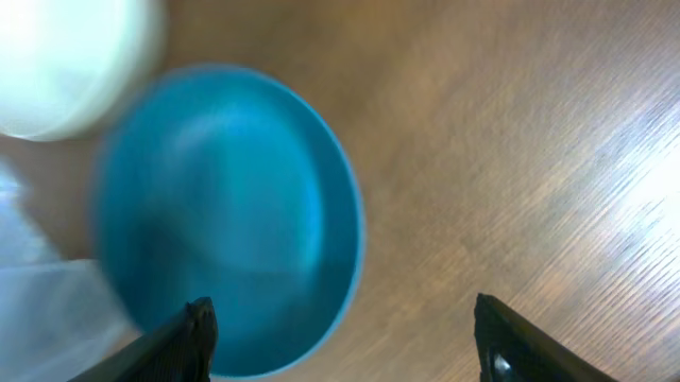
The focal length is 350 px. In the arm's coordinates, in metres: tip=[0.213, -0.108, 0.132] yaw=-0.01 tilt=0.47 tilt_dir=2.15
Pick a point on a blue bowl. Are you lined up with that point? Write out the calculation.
Blue bowl: at (230, 216)
Where the gripper would land: (396, 232)
Error right in the image: about -0.127 m
Error up in the image: about 0.007 m
Image right, in the arm's axes = (cos(yaw), sin(yaw)) = (cos(-0.01), sin(-0.01)) = (1.000, -0.010)
Image up, in the arm's axes = (-sin(yaw), cos(yaw)) = (0.010, 1.000)
Move = error right * image right + error up * image up = -0.127 * (1.000, -0.010) + 0.007 * (0.010, 1.000) = (-0.127, 0.008) m
Target = tip + move = (0.213, -0.108) + (-0.127, 0.008) = (0.086, -0.100) m
Distance to move = sqrt((-0.127)^2 + 0.008^2) = 0.127 m
Lined up (within 0.02 m)? 0.127 >= 0.02, so no
